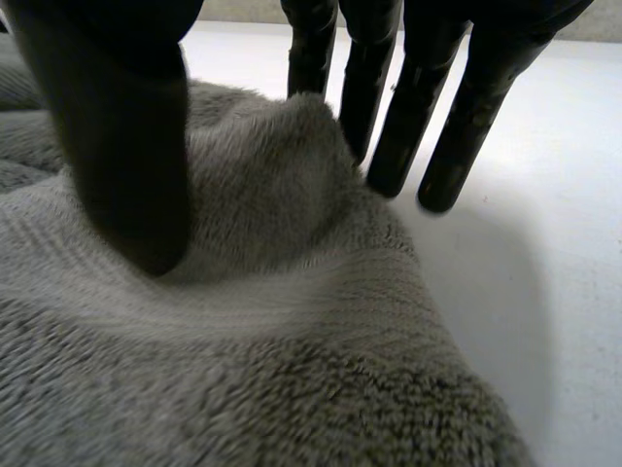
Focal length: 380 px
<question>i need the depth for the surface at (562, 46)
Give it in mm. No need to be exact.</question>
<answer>496 millimeters.</answer>
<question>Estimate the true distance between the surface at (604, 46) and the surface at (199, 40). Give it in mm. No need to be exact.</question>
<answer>610 millimeters.</answer>
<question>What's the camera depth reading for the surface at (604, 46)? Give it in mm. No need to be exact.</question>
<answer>486 millimeters.</answer>
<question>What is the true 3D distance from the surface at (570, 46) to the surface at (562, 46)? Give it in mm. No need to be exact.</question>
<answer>11 millimeters.</answer>
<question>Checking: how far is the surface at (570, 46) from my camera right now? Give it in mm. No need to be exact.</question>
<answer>495 millimeters.</answer>
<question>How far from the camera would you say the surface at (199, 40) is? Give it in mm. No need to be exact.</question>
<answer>674 millimeters.</answer>
